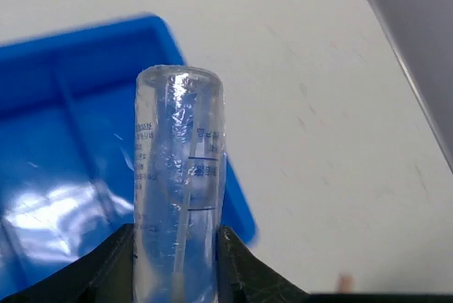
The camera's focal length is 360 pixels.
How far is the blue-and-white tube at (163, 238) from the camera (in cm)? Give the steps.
True span ≈ 2.8 cm
Edges: (135, 238), (214, 238)
Span in the image = 214 - 135 = 79 px
Distance = focal length · true span / span in the image = 360 · 2.8 / 79 = 12.8 cm
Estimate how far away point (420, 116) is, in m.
0.468
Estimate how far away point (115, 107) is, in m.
0.347
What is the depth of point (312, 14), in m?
0.447
